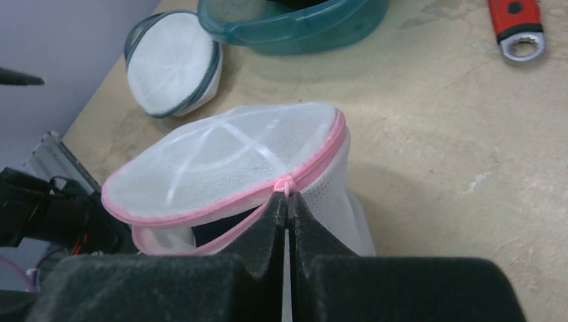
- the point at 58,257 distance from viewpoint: 48 centimetres
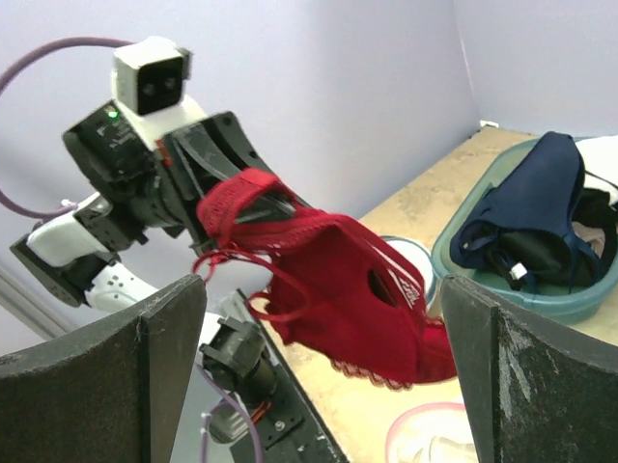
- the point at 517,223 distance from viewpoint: 57 centimetres
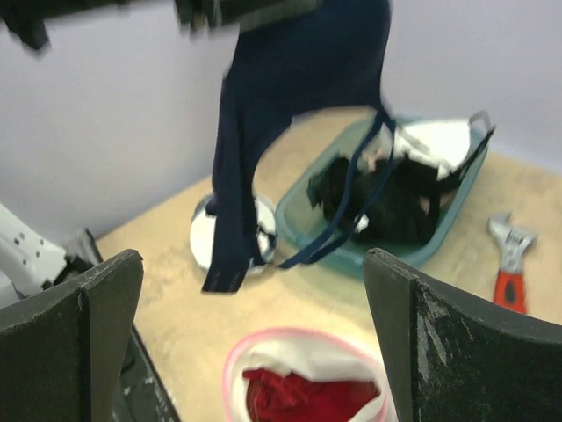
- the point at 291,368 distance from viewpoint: 44 centimetres
